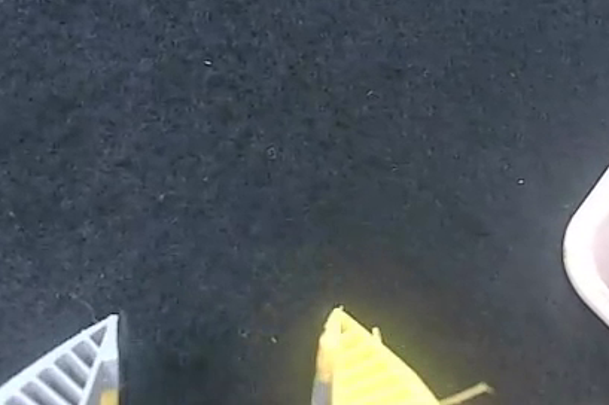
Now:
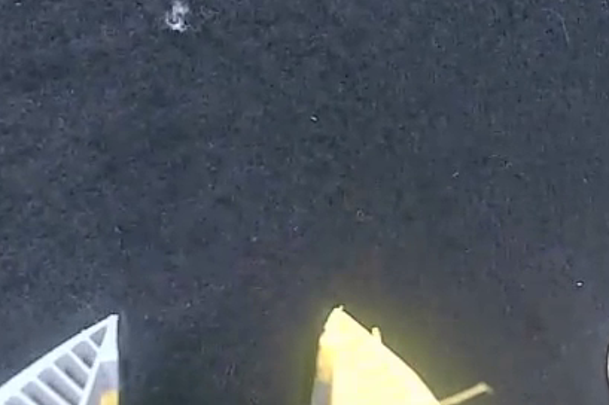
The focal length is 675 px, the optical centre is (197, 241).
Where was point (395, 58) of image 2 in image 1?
out of view
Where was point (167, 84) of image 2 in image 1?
[45, 55]
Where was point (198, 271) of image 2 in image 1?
[109, 241]
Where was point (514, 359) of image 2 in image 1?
[460, 270]
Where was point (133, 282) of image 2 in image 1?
[40, 264]
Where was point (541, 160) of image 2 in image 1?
[459, 61]
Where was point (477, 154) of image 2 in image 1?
[389, 67]
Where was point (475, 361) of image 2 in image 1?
[418, 278]
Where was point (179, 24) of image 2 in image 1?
out of view
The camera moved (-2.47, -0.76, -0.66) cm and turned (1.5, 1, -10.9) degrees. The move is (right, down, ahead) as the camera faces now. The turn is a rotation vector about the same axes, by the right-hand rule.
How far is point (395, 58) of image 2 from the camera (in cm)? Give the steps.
Same point in image 1: out of view, so can't triangulate
Depth by eye ≈ 20.6 cm
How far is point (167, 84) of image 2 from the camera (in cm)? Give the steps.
Same point in image 1: (45, 55)
Lens distortion: small
With the camera's turn undone = (45, 55) rotated by (-1.5, -1, 10.9) degrees = (70, 47)
Parallax in x = 70 - 167 = -97 px
Pixels from centre = 70 - 197 = -127 px
Depth = (focal length × move right - pixels from centre × move ahead) / parallax = (675 × (-2.47) - (-127) × (-0.66)) / (-97) = (-1667.25 - 83.82) / (-97) = -1751.07 / (-97) = 18.1 cm
